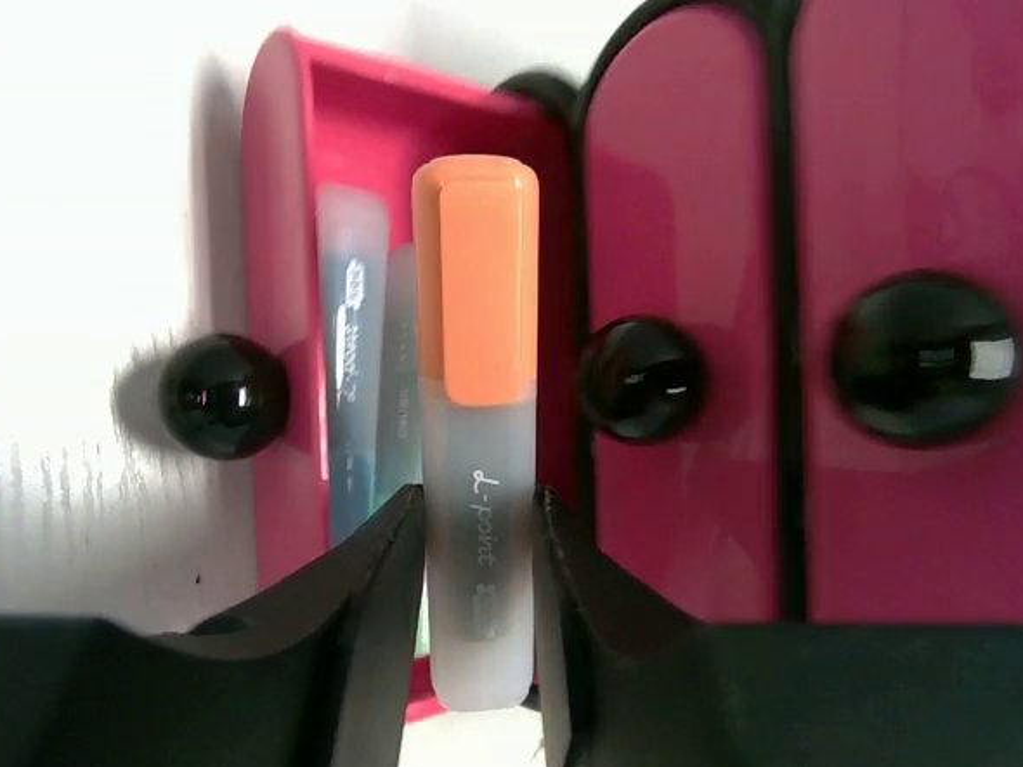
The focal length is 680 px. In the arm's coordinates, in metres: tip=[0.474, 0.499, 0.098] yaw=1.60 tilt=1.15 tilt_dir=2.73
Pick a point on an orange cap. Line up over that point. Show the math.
Orange cap: at (474, 347)
Spot straight below the gripper: (370, 497)
Offset right in the image ≈ -0.020 m, ignoring height (the point only appears right of the landing spot because of the viewpoint)
Offset up in the image ≈ 0.029 m
Image right, in the arm's axes = (cos(yaw), sin(yaw)) = (cos(1.60), sin(1.60)) = (-0.029, 1.000)
Image up, in the arm's axes = (-sin(yaw), cos(yaw)) = (-1.000, -0.029)
Move = offset right × image right + offset up × image up = -0.020 × (-0.029, 1.000) + 0.029 × (-1.000, -0.029) = (-0.028, -0.021) m
Target = tip + move = (0.474, 0.499) + (-0.028, -0.021) = (0.446, 0.478) m
Distance to move = √((-0.028)² + (-0.021)²) = 0.035 m
Already lined up (within 0.02 m)? 0.035 ≥ 0.02, so no
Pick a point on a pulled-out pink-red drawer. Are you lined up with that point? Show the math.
Pulled-out pink-red drawer: at (283, 261)
Spot straight below the gripper: (370, 497)
Offset right in the image ≈ -0.028 m
Offset up in the image ≈ 0.058 m
Image right, in the arm's axes = (cos(yaw), sin(yaw)) = (cos(1.60), sin(1.60)) = (-0.029, 1.000)
Image up, in the arm's axes = (-sin(yaw), cos(yaw)) = (-1.000, -0.029)
Move = offset right × image right + offset up × image up = -0.028 × (-0.029, 1.000) + 0.058 × (-1.000, -0.029) = (-0.057, -0.030) m
Target = tip + move = (0.474, 0.499) + (-0.057, -0.030) = (0.417, 0.469) m
Distance to move = √((-0.057)² + (-0.030)²) = 0.064 m
Lined up (within 0.02 m)? 0.064 ≥ 0.02, so no
